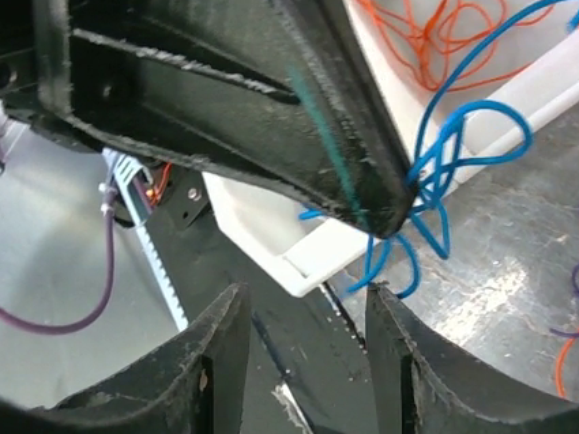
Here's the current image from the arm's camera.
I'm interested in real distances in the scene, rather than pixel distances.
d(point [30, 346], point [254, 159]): 54.5 centimeters
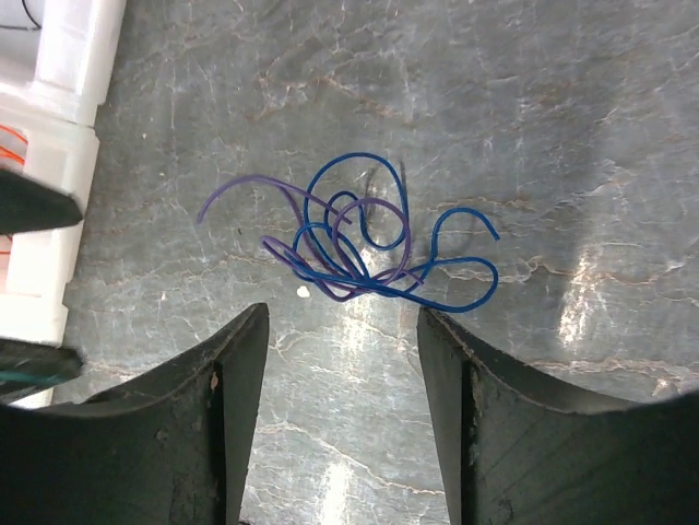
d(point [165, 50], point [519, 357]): 24.2 centimeters
